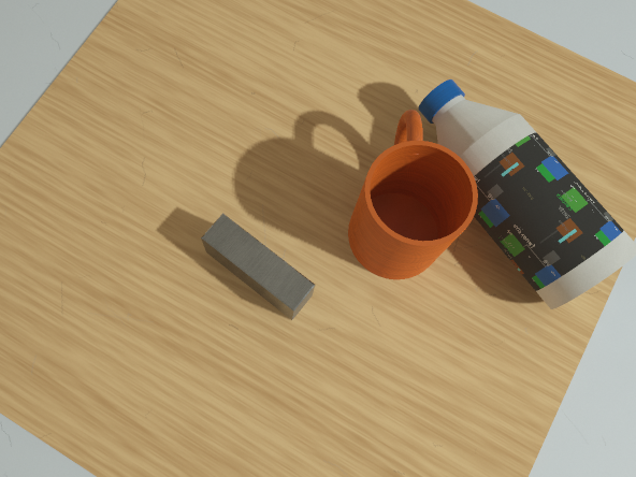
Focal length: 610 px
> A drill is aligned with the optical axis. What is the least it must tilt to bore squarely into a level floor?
18 deg
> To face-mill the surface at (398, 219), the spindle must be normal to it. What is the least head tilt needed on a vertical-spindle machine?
0 deg
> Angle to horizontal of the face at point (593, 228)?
5 deg
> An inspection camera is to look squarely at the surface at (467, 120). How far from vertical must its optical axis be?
36 deg
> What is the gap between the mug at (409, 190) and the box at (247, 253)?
4.1 cm
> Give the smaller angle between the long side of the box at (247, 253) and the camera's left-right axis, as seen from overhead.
38 deg
